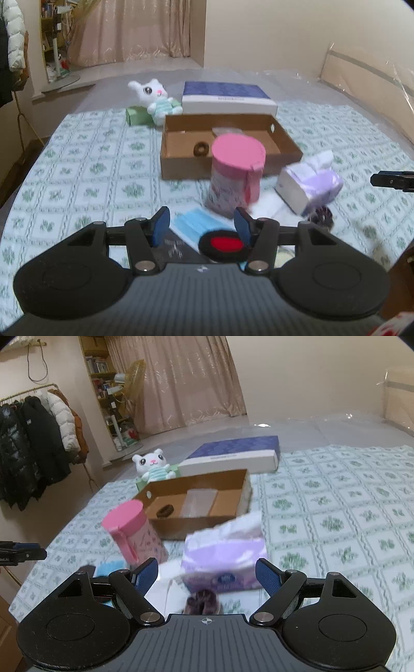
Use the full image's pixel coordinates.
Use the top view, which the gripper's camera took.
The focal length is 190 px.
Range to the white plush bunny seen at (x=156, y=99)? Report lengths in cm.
Looks like 57 centimeters.
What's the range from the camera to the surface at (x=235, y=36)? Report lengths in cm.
123 centimeters or so.
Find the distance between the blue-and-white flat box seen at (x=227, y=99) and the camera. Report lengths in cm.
It's about 67 centimeters away.
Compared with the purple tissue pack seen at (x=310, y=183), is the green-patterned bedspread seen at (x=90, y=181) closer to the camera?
No.
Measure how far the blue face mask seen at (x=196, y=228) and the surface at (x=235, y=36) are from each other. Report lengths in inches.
Estimated: 57 inches.
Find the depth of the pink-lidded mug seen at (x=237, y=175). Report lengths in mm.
About 291 millimeters.
